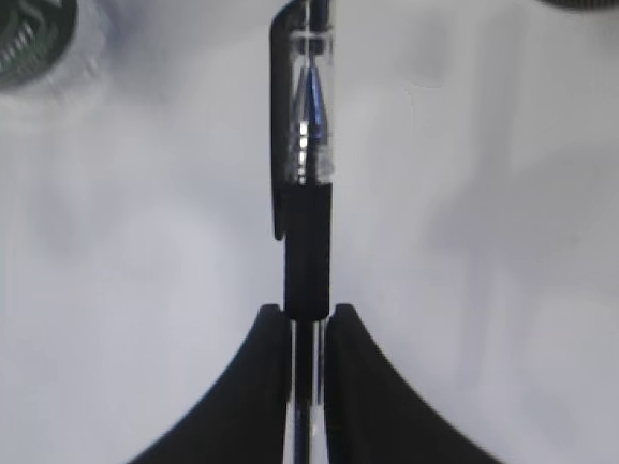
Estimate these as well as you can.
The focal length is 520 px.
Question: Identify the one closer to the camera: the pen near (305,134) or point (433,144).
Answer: The pen near (305,134)

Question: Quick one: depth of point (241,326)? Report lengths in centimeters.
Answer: 22.8 cm

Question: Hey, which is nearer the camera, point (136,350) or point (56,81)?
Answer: Point (56,81)

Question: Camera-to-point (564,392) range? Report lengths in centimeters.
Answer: 23.5 cm

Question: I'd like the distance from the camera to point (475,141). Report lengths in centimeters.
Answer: 21.6 cm

